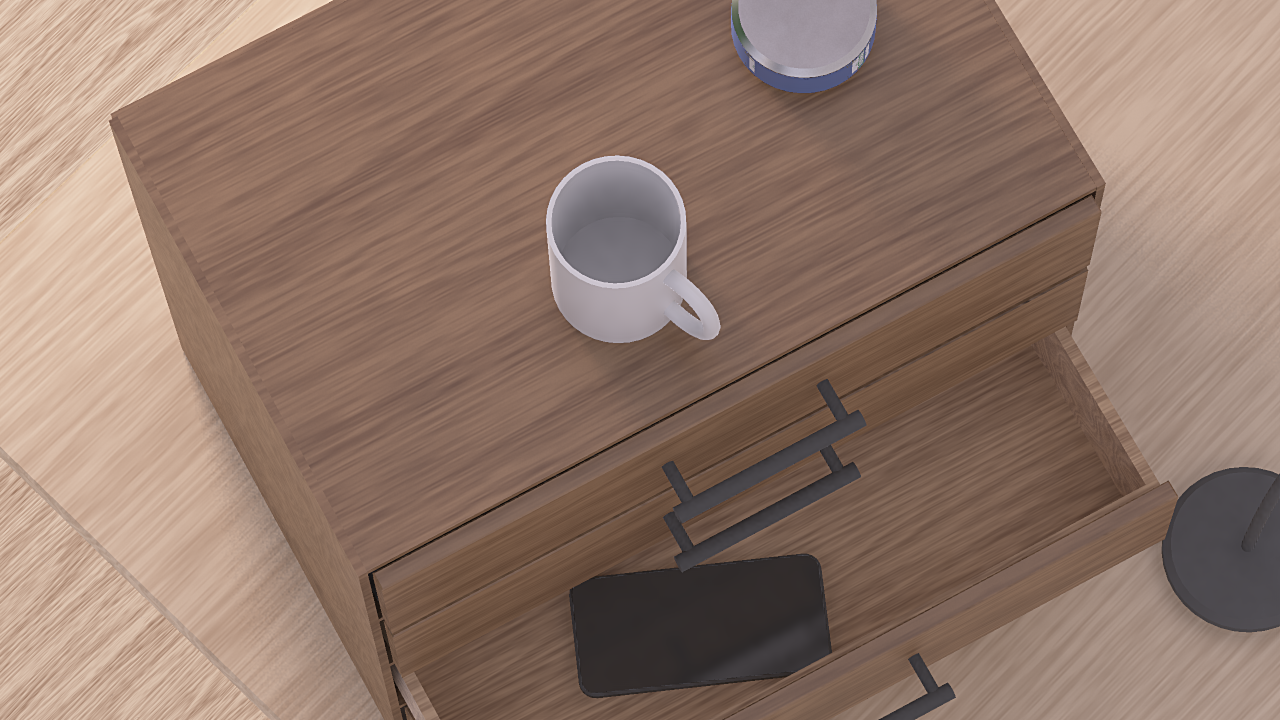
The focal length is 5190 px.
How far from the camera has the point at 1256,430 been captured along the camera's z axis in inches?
135.69

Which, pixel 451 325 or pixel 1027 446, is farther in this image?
pixel 1027 446

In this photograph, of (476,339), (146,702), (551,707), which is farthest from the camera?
(146,702)

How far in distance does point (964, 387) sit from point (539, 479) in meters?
0.447

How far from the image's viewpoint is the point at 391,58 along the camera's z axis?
3.055 meters

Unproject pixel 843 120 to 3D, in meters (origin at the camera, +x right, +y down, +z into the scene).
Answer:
(0.119, -0.140, 3.040)

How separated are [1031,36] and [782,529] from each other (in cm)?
43.4

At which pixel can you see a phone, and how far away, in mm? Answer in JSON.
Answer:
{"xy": [699, 625], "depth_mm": 3280}

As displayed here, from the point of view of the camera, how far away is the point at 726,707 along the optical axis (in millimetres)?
3273

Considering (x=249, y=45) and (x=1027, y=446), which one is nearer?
(x=249, y=45)

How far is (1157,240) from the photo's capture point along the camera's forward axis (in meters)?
3.487

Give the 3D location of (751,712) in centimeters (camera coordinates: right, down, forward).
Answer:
(6.8, 21.5, 317.0)

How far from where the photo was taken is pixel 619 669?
128.84 inches

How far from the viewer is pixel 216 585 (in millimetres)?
3423

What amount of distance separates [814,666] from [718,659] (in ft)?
0.315

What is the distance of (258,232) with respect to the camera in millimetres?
3024

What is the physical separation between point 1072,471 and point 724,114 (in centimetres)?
41.5

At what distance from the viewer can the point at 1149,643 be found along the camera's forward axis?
11.169 ft
